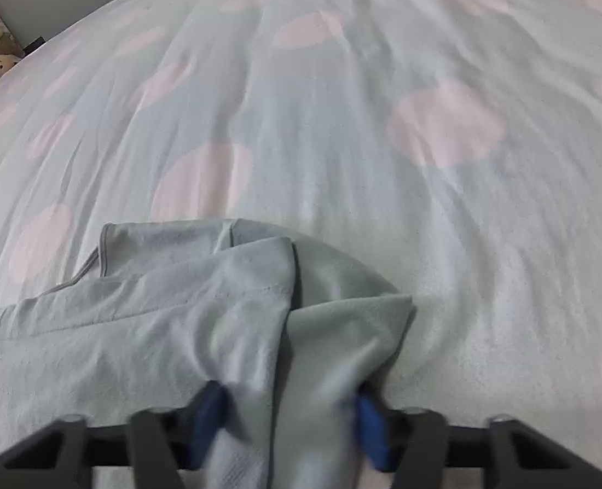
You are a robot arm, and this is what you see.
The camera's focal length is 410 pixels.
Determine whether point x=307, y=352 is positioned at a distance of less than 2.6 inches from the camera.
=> no
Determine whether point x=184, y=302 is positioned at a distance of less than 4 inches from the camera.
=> no
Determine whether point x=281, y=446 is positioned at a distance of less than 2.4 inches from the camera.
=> no
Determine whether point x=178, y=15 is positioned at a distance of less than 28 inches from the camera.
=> yes
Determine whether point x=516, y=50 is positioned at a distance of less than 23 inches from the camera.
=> yes
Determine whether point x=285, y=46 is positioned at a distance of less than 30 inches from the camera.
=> yes
